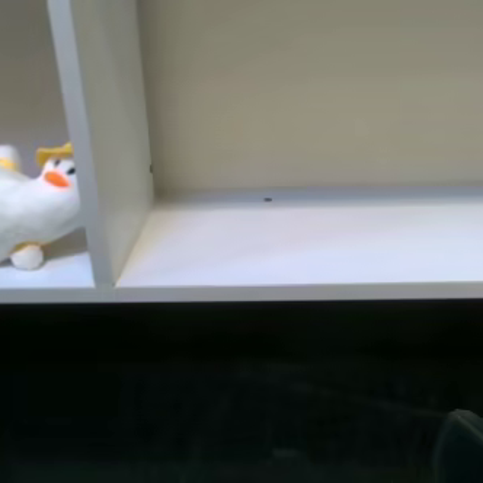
To tap the white goose plush seen at <3, 211> on the edge nearest to the gripper, which edge should the gripper aim for, left or right as seen by the camera?
(a) left (b) right
b
Starting from the centre of the picture, which direction leads away from the white goose plush seen at <3, 211>, left or right?
(a) right (b) left
a
